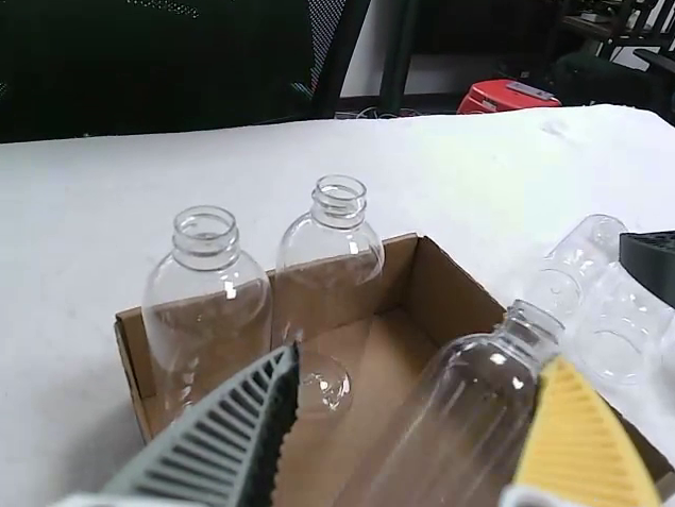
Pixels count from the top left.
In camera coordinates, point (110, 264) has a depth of 339 millimeters.
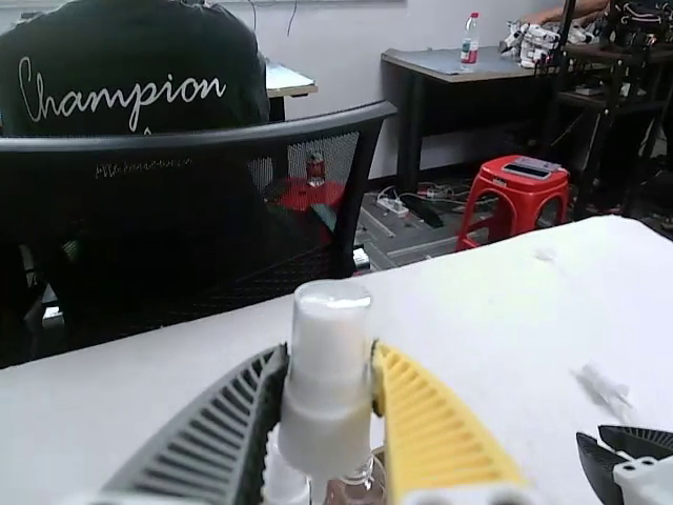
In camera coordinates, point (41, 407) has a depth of 425 millimeters.
